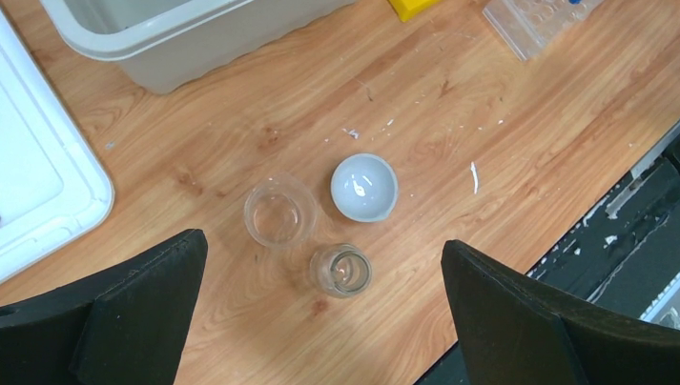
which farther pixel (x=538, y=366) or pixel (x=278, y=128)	pixel (x=278, y=128)
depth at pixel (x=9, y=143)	35.1cm
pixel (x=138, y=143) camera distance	37.6cm
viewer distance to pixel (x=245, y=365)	36.8cm
